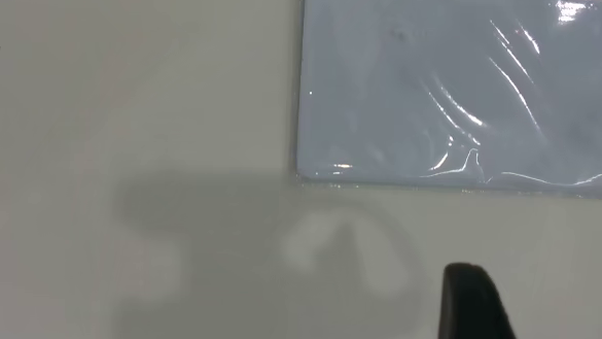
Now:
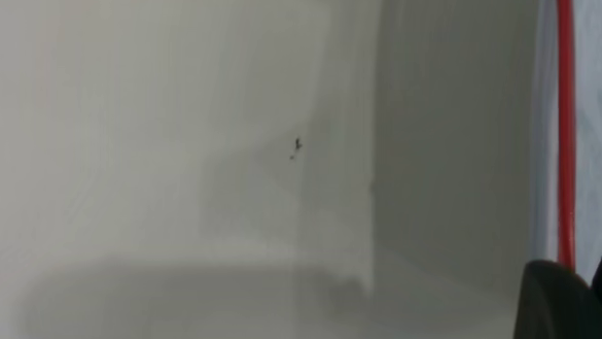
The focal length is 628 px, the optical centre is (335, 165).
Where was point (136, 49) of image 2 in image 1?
out of view
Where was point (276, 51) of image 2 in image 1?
[418, 21]
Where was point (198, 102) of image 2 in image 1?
[363, 36]
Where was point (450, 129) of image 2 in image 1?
[506, 104]
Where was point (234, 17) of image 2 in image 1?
out of view
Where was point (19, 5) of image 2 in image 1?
out of view
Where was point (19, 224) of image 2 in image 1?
[250, 67]
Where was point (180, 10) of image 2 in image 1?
out of view
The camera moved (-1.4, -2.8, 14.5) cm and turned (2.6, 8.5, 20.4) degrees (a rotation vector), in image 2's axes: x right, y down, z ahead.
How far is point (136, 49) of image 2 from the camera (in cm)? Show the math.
Match in image 1: out of view, so can't triangulate
Depth ≈ 21.6 cm
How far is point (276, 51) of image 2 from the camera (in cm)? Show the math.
Match in image 1: (418, 21)
Lens distortion: small
With the camera's turn undone = (418, 21) rotated by (-2.6, -8.5, -20.4) degrees = (276, 47)
Disparity in y = 47 - 51 = -4 px, too small to triangulate
Depth ≈ 22.7 cm
